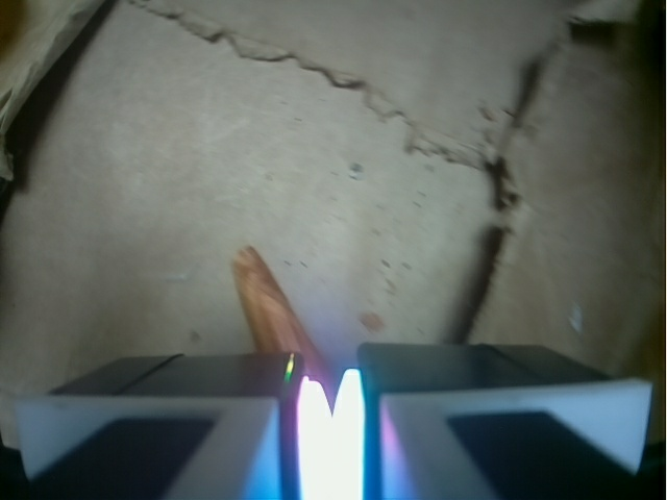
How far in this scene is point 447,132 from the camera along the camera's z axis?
85 mm

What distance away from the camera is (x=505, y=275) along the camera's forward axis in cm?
8.6

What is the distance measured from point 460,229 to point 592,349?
52 millimetres

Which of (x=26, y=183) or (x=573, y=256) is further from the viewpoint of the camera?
(x=573, y=256)

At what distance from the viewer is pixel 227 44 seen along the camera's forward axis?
0.076 m

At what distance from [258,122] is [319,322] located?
1.91 inches

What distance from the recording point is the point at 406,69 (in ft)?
0.275

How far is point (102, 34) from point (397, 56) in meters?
0.069

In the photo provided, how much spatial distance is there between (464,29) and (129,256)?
0.328 ft

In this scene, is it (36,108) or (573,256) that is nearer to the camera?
(36,108)

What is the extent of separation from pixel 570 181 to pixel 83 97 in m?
0.120

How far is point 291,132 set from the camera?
0.080 m

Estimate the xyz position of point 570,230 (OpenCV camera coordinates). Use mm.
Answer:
(68, -7, 88)

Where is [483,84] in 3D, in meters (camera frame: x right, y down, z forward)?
(0.043, -0.044, 0.087)

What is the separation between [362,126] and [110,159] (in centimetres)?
5.7

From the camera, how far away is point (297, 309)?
80mm

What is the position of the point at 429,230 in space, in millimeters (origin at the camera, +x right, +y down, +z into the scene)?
(28, -6, 85)

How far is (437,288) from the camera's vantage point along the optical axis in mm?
85

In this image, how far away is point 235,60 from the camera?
7.7 cm

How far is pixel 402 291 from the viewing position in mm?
84
